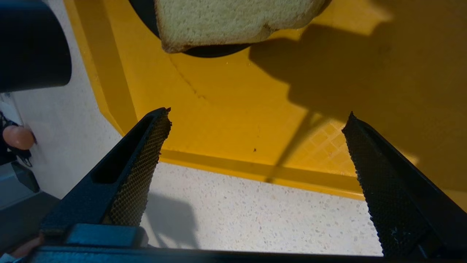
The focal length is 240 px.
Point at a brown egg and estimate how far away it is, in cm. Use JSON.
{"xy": [18, 137], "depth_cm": 53.0}
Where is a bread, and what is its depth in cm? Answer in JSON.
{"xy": [197, 22], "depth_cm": 15.4}
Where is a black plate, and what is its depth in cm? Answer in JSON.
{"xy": [205, 52], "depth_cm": 18.2}
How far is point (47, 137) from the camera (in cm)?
48.0
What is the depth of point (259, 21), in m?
0.132
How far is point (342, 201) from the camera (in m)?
0.182
